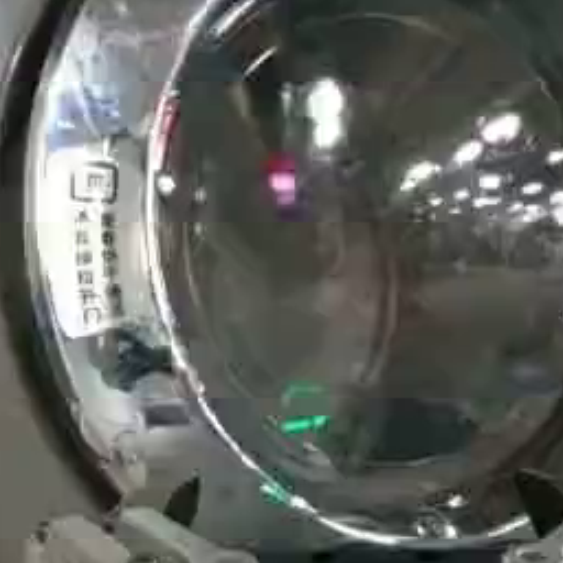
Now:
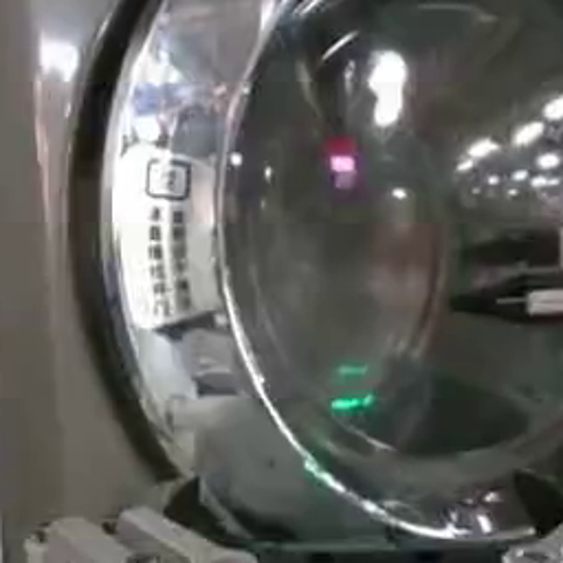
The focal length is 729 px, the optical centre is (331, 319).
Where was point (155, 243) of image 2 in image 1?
[82, 247]
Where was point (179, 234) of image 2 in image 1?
[108, 238]
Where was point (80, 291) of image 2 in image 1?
[7, 307]
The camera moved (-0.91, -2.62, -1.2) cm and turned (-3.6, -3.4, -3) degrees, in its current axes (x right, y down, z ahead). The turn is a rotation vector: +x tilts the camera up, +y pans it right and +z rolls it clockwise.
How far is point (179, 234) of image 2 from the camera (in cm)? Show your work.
Same point in image 1: (108, 238)
Lens distortion: small
Without the rotation = (108, 238) rotated by (3.6, 3.4, 3) degrees = (158, 183)
Parallax in y = 183 − 234 = -51 px
Pixels from centre = 183 − 319 = -136 px
Depth = (focal length × move down − pixels from centre × move ahead) / parallax = (729 × (-2.62) − (-136) × (-1.2)) / (-51) = (-1909.98 − 163.2) / (-51) = -2073.18 / (-51) = 40.7 cm
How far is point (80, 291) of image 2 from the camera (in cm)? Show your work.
Same point in image 1: (7, 307)
Lens distortion: small
Without the rotation = (7, 307) rotated by (3.6, 3.4, 3) degrees = (59, 246)
Parallax in y = 246 − 291 = -45 px
Pixels from centre = 246 − 319 = -73 px
Depth = (focal length × move down − pixels from centre × move ahead) / parallax = (729 × (-2.62) − (-73) × (-1.2)) / (-45) = (-1909.98 − 87.6) / (-45) = -1997.58 / (-45) = 44.4 cm
